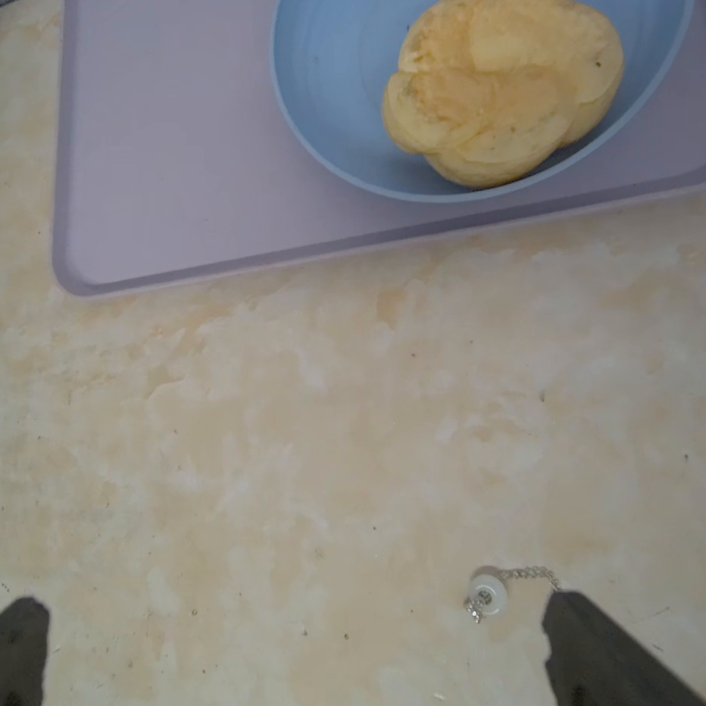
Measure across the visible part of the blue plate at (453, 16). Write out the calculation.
True size ≈ 19.7 cm
Opposite edges: (276, 16), (689, 16)
Size in the image = 689 − 276 = 413 px
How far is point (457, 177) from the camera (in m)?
0.24
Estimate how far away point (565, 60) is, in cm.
22.1
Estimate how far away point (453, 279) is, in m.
0.26
